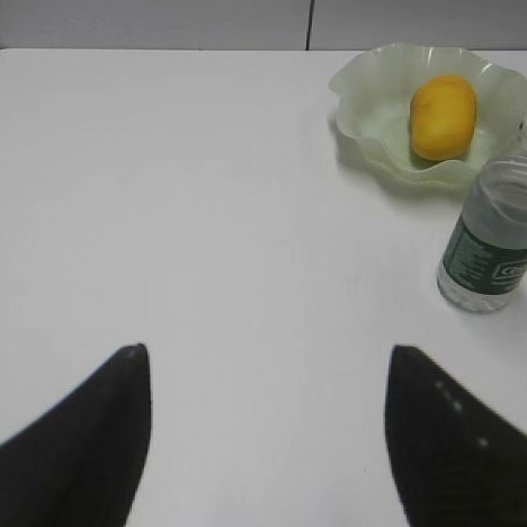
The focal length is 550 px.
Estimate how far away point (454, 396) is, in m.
0.09
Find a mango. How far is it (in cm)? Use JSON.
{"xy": [441, 116], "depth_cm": 52.6}
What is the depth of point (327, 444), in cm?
35.4
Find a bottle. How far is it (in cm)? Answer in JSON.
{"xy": [501, 234], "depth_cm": 36.8}
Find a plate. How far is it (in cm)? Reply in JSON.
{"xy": [368, 99], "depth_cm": 58.8}
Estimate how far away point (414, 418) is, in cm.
9.9
